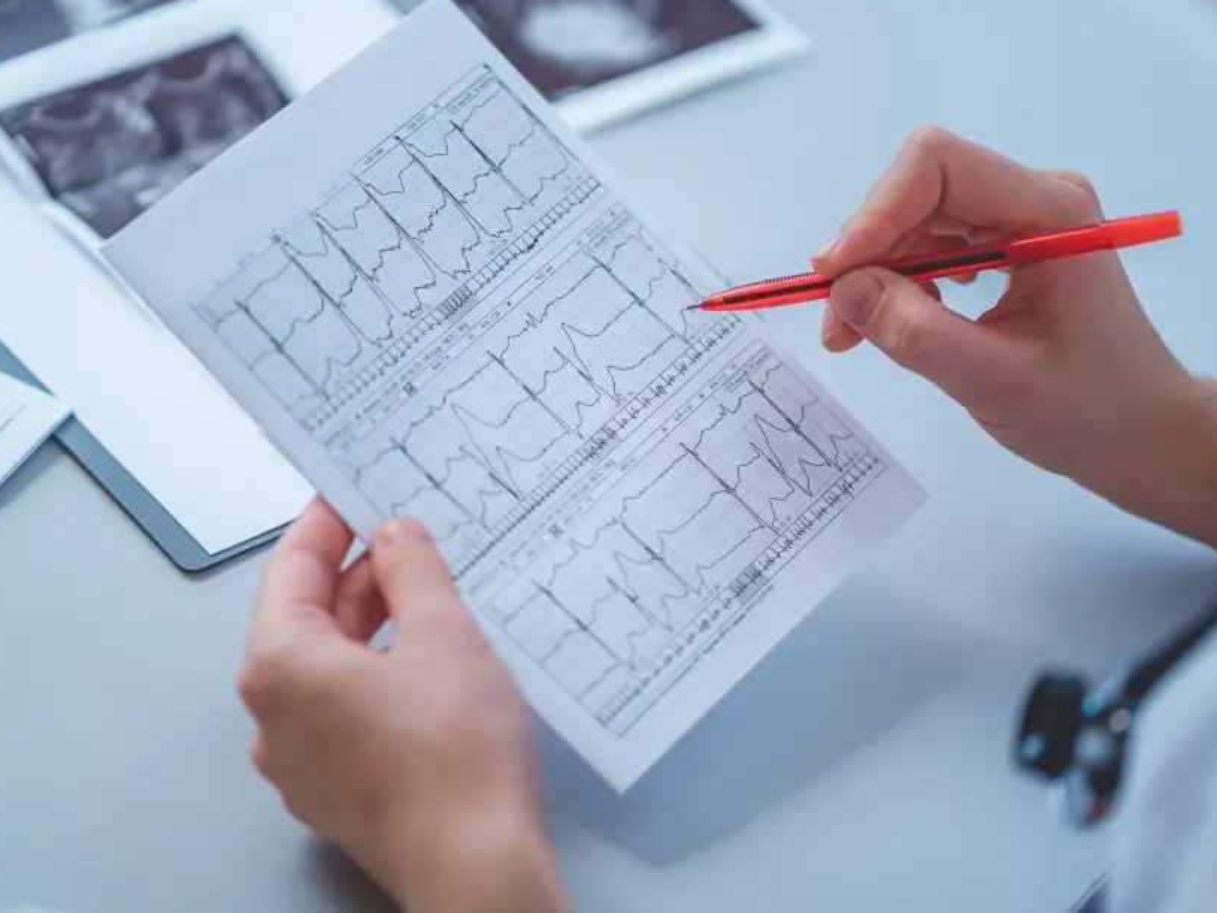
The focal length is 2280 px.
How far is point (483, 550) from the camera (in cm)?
61.9
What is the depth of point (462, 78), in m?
0.659
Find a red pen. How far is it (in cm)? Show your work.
Position in the image: (957, 262)
Edges: (692, 308), (1178, 224)
Size in pixels = sqrt((1178 - 692)**2 + (308 - 224)**2) = 493 px
True size ~ 14.1 cm
Depth = focal length * true size / size in pixels = 2280 * 14.1 / 493 = 65.2 cm
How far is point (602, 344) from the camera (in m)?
0.650
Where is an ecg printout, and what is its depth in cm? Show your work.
Position in the image: (517, 384)
Edges: (254, 133), (781, 635)
Size in pixels = sqrt((781 - 254)**2 + (635 - 133)**2) = 728 px
True size ~ 20.2 cm
Depth = focal length * true size / size in pixels = 2280 * 20.2 / 728 = 63.3 cm
